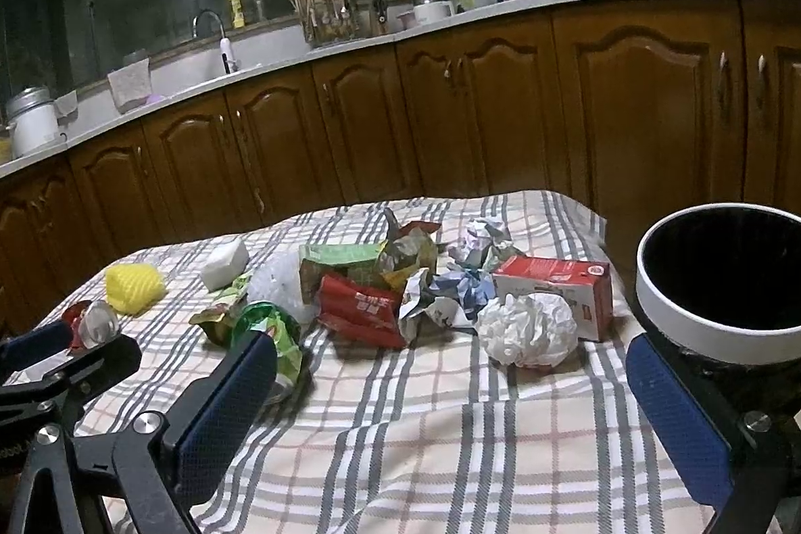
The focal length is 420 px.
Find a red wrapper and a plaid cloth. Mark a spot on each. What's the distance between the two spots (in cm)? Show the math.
Red wrapper: pixel (357, 311), depth ≈ 30.8 cm
Plaid cloth: pixel (428, 485), depth ≈ 19.4 cm
Gap in the image plane ≈ 9.5 cm
Depth gap = 30.8 − 19.4 = 11.4 cm
Straight-line distance = √(gap in the image plane² + depth gap²) = √(9.5² + 11.4²) = 14.8 cm
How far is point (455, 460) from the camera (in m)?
0.21
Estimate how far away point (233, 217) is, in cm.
145.7
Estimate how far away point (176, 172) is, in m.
1.31
